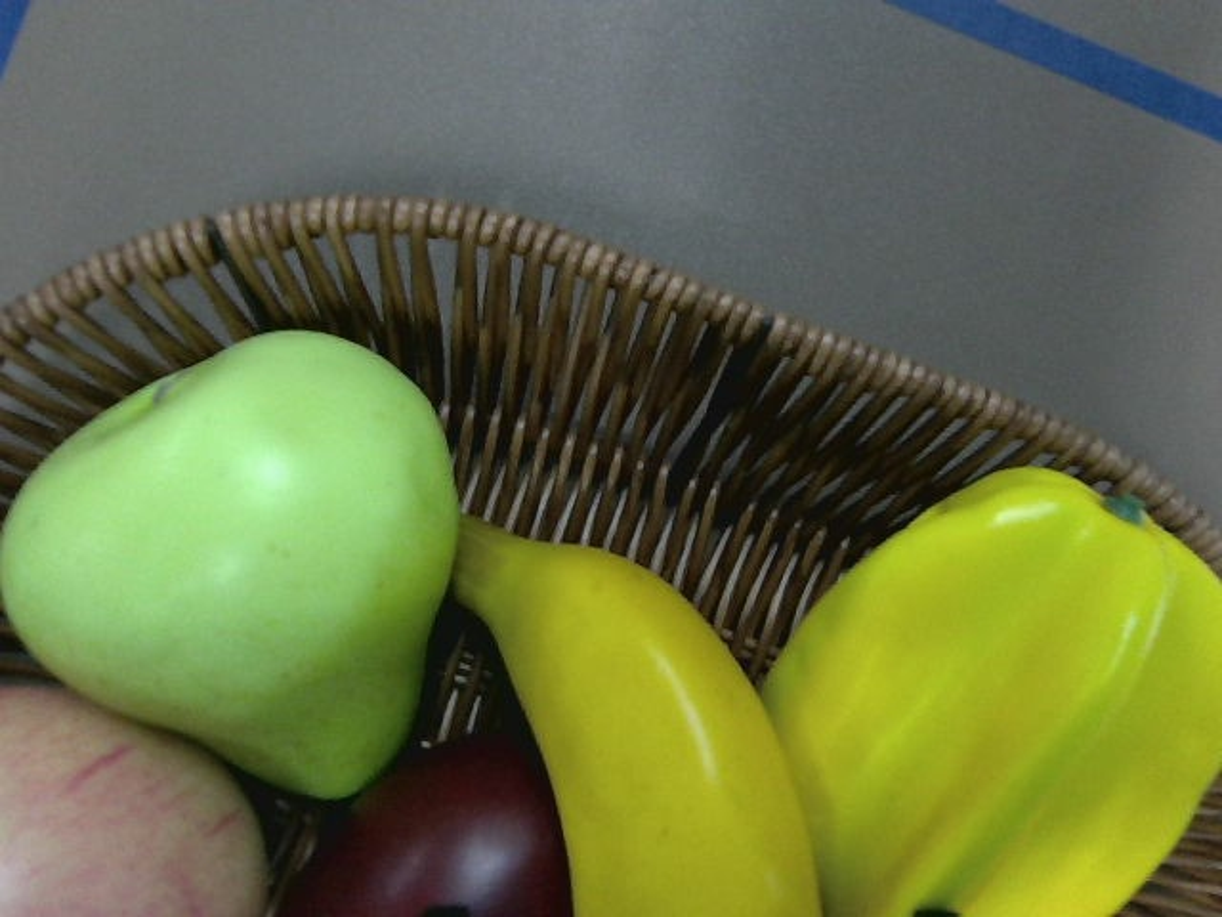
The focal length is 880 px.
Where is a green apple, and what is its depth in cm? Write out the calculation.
Location: (226, 554)
Opposite edges: (160, 724), (341, 338)
Apparent size = sqrt((341 - 160)**2 + (724 - 338)**2) = 426 px
Actual size ~ 6.9 cm
Distance = focal length * actual size / apparent size = 880 * 6.9 / 426 = 14.3 cm
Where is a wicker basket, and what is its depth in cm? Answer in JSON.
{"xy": [631, 409], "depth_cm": 19.0}
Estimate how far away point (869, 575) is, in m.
0.157
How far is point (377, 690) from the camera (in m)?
0.155
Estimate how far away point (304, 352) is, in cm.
14.6
